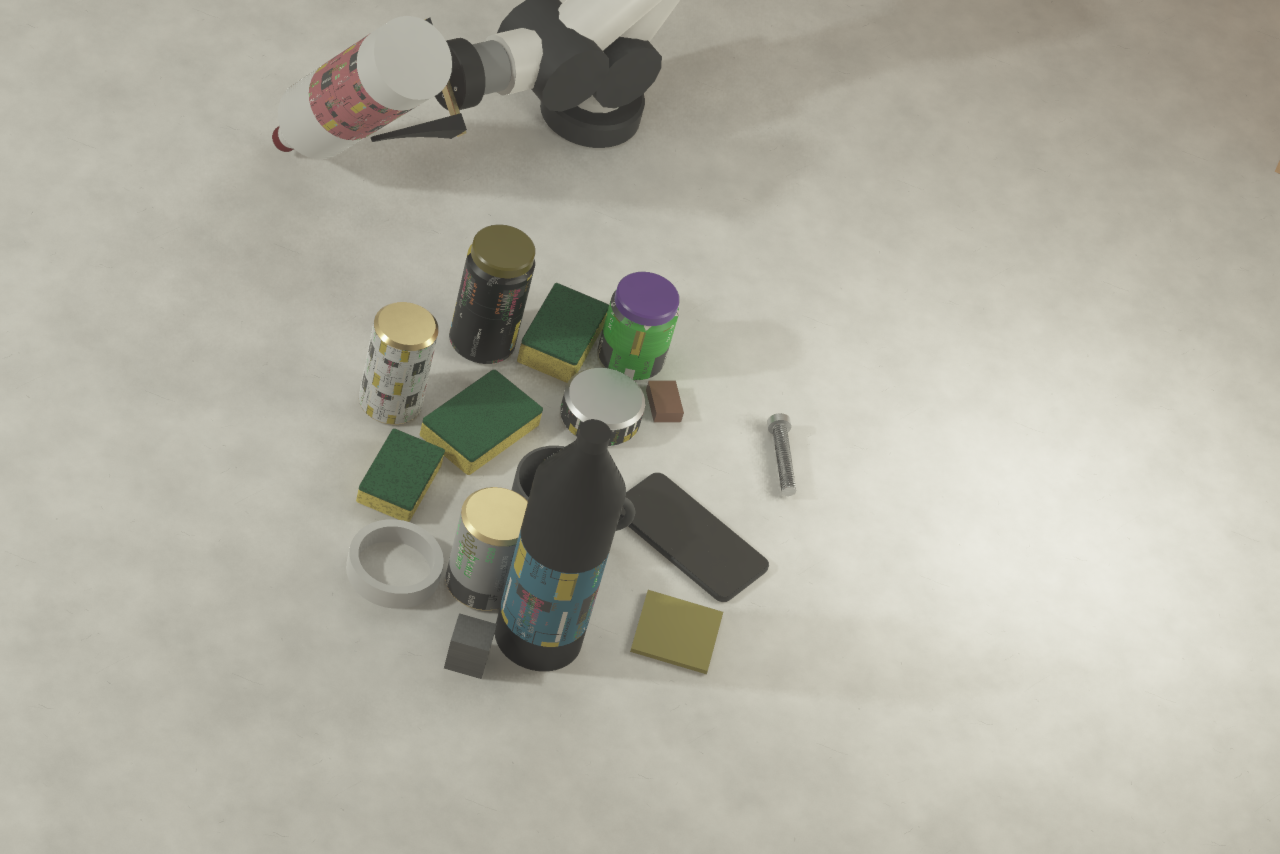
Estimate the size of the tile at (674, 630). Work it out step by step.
True size: about 7.8 cm
Edges: (639, 620), (714, 642)
Apparent size = sqrt((714 - 639)^2 + (642 - 620)^2) = 78 px
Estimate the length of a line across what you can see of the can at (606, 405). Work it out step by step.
True size: about 8.4 cm
Edges: (564, 394), (642, 416)
Apparent size = sqrt((642 - 564)^2 + (416 - 394)^2) = 81 px
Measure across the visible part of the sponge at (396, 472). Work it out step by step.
True size: about 6.1 cm
Edges: (374, 460), (426, 490)
Apparent size = sqrt((426 - 374)^2 + (490 - 460)^2) = 60 px
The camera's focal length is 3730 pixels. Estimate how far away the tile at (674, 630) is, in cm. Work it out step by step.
Depth = focal length * true size / apparent size = 3730 * 7.8 / 78 = 373.0 cm
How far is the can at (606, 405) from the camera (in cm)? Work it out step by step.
Depth = focal length * true size / apparent size = 3730 * 8.4 / 81 = 386.8 cm
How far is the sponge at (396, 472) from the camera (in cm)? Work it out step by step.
Depth = focal length * true size / apparent size = 3730 * 6.1 / 60 = 379.2 cm
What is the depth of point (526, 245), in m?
3.82
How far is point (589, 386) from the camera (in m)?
3.87
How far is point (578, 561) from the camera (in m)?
3.53
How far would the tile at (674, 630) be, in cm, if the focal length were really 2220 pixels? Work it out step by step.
Depth = focal length * true size / apparent size = 2220 * 7.8 / 78 = 222.0 cm
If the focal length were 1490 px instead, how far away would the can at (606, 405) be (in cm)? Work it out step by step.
Depth = focal length * true size / apparent size = 1490 * 8.4 / 81 = 154.5 cm
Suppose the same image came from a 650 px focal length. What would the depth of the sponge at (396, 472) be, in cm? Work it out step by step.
Depth = focal length * true size / apparent size = 650 * 6.1 / 60 = 66.1 cm
